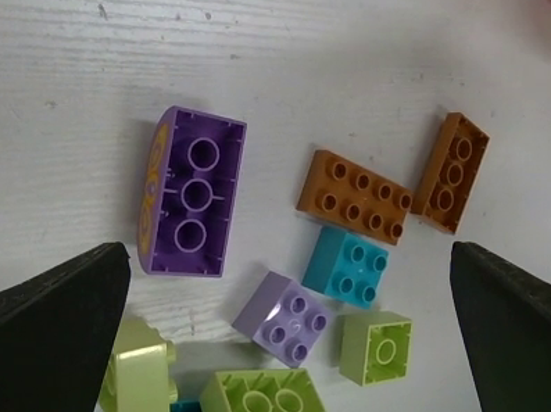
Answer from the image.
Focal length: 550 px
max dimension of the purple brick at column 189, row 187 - 6 cm.
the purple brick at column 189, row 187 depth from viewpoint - 22 cm.
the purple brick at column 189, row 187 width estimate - 3 cm.
